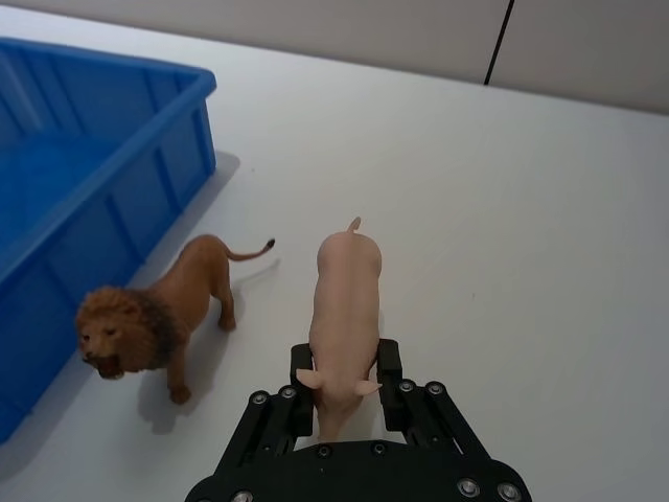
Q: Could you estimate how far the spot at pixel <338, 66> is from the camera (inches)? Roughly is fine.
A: 18
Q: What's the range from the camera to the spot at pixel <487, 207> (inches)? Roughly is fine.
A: 12
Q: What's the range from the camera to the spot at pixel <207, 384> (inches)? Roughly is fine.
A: 8
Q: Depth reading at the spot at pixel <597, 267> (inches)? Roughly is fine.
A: 10
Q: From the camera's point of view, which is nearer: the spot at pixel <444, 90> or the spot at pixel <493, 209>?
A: spot at pixel <493, 209>
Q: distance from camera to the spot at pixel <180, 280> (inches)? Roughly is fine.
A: 7
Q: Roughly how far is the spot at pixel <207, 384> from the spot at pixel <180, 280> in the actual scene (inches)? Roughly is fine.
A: 2
